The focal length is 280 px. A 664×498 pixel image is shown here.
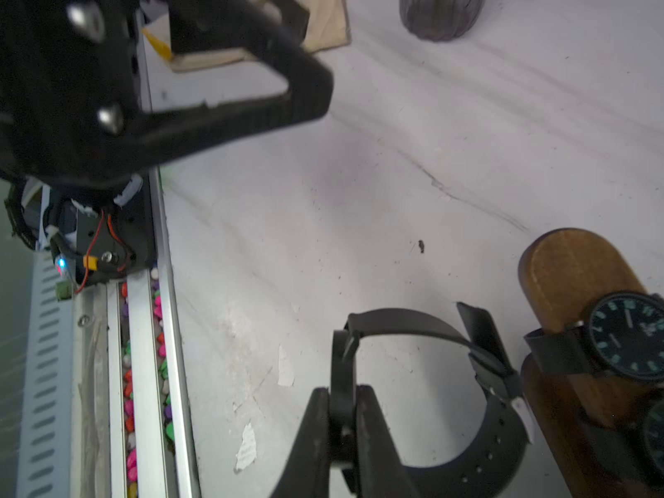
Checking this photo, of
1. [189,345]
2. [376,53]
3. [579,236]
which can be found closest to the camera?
[579,236]

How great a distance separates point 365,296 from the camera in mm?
243

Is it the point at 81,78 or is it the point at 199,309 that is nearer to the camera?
the point at 81,78

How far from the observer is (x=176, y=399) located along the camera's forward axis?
230mm

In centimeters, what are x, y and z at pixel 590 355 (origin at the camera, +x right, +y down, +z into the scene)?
(13.2, 5.1, 13.9)

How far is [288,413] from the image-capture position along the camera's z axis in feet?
0.715

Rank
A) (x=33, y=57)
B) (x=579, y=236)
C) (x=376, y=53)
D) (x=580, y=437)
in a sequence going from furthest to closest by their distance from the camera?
(x=376, y=53) → (x=580, y=437) → (x=579, y=236) → (x=33, y=57)

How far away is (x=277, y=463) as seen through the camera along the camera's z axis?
0.680 feet

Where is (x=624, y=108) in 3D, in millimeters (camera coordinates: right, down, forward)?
(313, -140, 286)

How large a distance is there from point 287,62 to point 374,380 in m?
0.207

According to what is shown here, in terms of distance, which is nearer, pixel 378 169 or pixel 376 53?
pixel 378 169

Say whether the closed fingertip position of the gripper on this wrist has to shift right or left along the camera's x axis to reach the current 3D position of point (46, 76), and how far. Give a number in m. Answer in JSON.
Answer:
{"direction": "left", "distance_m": 0.069}

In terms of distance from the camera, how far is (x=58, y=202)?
31.3cm

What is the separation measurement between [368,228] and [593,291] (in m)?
0.165

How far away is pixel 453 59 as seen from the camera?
33.2 cm

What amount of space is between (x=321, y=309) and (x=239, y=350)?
0.075m

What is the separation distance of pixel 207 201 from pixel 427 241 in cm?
22.5

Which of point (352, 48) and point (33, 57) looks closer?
point (33, 57)

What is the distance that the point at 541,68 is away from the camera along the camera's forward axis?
31.5 cm

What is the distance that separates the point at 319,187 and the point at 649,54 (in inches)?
16.15

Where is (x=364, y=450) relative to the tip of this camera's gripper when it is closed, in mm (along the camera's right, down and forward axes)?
(4, -4, -29)

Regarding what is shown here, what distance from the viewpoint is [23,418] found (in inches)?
9.32

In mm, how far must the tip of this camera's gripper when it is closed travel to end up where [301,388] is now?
140

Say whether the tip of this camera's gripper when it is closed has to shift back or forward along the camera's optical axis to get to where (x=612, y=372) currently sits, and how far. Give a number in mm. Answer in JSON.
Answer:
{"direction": "forward", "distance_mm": 38}

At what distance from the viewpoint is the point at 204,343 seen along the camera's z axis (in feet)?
0.795

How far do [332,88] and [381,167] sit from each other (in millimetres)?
204

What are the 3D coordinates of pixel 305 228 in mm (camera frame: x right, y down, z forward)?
(-25, -18, 272)
